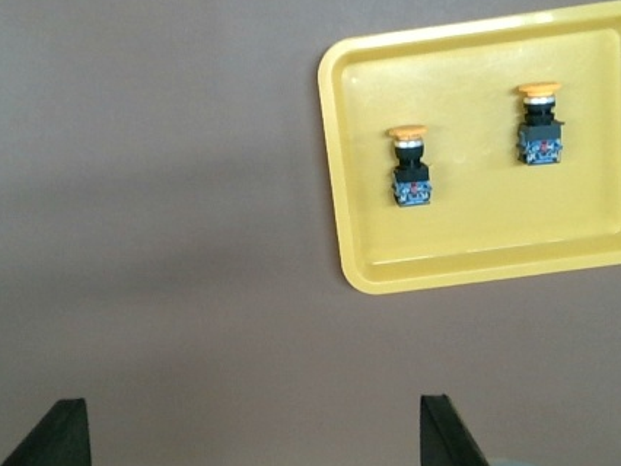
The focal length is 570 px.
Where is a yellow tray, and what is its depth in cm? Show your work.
Position in the image: (503, 217)
Edge pixels: (485, 20), (518, 276)
Size in the image = √((518 - 485)² + (276 - 20)²) = 258 px
Real size ≈ 26.2 cm
Distance from the camera = focal length × real size / size in the image = 570 × 26.2 / 258 = 57.9 cm
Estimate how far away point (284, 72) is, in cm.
57.8
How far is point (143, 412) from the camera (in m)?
0.662
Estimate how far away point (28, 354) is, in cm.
65.0
